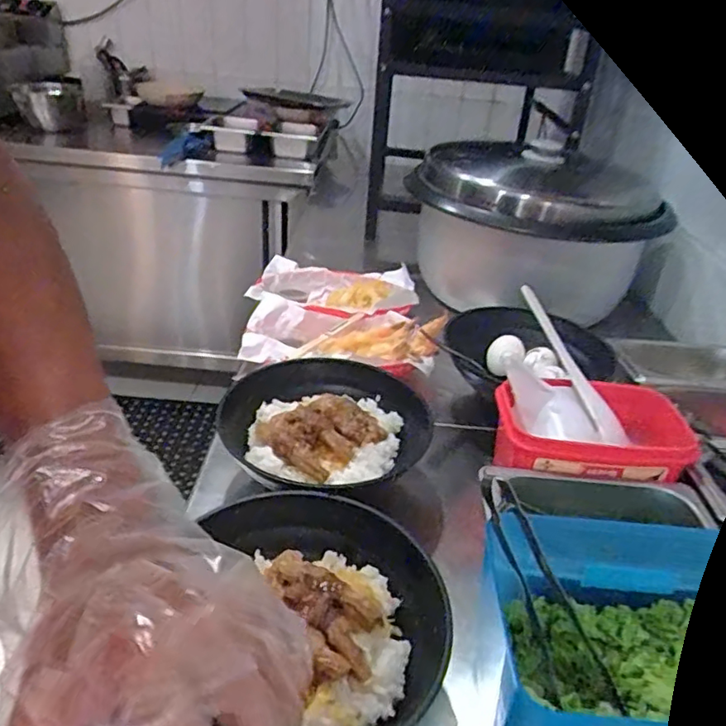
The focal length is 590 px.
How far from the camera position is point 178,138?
5.284 feet

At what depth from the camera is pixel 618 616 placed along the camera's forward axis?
1.256ft

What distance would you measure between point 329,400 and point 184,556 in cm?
27.9

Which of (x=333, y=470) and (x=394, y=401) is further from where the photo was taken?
(x=394, y=401)

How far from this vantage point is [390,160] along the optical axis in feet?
4.96

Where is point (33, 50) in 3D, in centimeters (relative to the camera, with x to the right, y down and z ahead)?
(-104.7, -99.2, 187.0)

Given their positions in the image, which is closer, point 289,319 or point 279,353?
point 279,353

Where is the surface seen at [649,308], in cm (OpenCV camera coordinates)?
(44.8, -8.6, 91.9)

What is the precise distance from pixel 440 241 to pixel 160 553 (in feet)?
2.18

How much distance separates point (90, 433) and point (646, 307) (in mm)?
867

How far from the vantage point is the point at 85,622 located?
22.0 cm

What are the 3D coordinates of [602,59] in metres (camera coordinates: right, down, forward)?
(0.399, -0.505, 0.981)

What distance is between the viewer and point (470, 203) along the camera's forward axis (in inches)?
30.16

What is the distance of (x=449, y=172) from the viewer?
789 millimetres

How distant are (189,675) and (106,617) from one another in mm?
41

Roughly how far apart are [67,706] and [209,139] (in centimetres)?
152.1

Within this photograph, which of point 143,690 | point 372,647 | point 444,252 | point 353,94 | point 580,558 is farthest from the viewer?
point 353,94

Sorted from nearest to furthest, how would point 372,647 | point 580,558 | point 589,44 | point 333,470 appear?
1. point 372,647
2. point 580,558
3. point 333,470
4. point 589,44

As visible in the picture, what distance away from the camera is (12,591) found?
25.0cm

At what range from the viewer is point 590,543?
14.85 inches

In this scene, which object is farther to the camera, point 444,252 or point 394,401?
point 444,252

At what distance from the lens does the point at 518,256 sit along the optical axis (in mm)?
779
